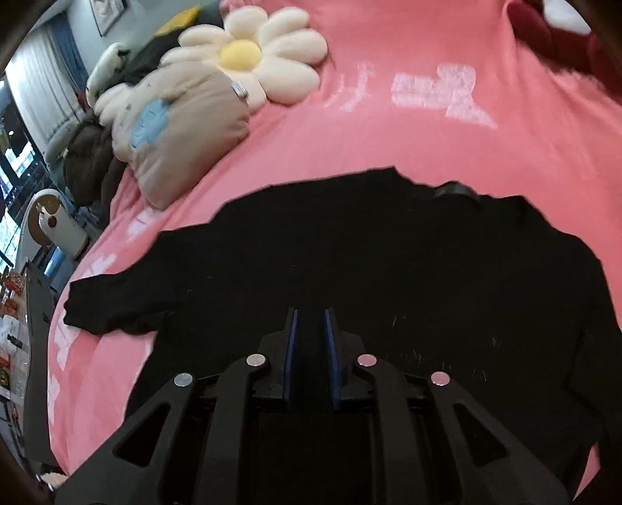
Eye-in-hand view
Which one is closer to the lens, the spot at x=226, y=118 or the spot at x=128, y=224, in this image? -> the spot at x=226, y=118
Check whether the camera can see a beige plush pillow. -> yes
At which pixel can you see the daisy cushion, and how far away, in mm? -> x=253, y=51, 508 millimetres
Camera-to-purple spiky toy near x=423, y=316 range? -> The camera can't see the purple spiky toy from here.
